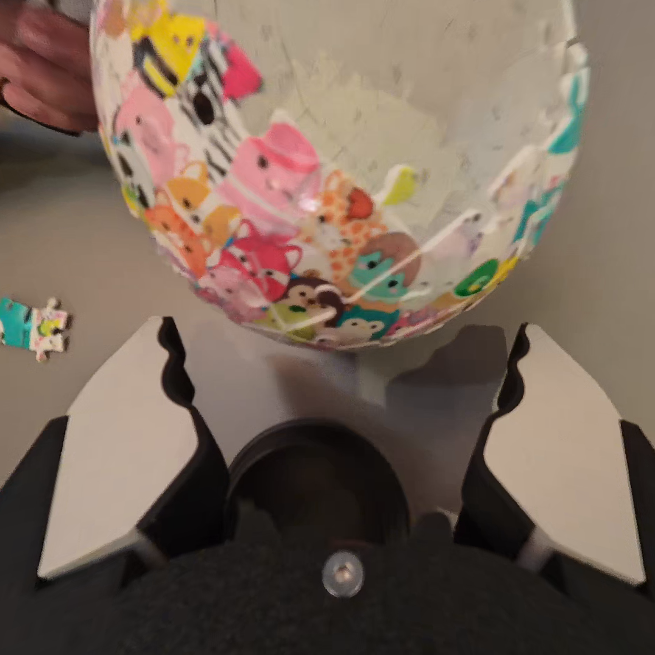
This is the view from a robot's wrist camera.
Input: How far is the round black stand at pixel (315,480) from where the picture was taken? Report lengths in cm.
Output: approx. 15.0 cm
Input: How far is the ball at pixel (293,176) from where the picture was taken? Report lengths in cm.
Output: approx. 5.9 cm
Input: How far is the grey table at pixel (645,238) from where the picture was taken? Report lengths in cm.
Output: approx. 14.1 cm
